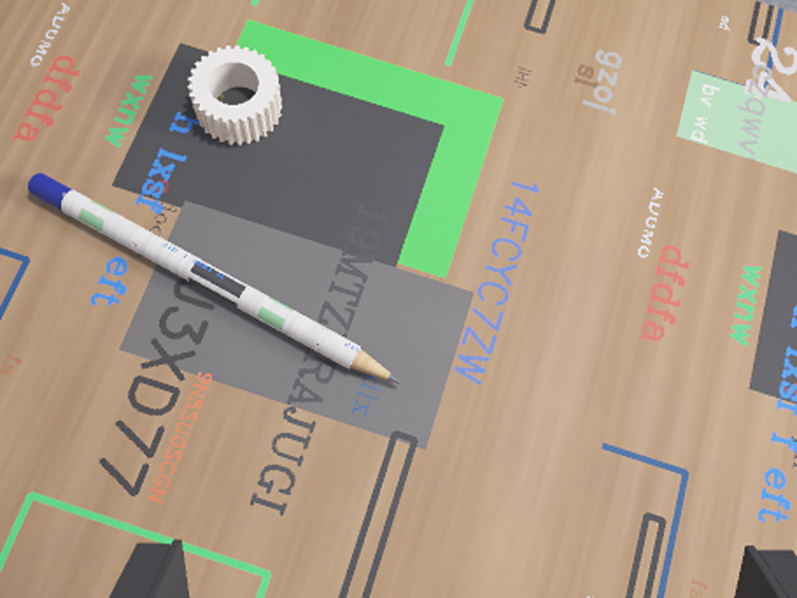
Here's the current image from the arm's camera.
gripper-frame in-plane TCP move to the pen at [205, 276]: 7 centimeters left, 3 centimeters up
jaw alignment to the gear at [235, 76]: 7 centimeters left, 8 centimeters up
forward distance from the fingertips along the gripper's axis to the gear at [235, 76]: 15 centimeters
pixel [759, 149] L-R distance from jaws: 11 centimeters right
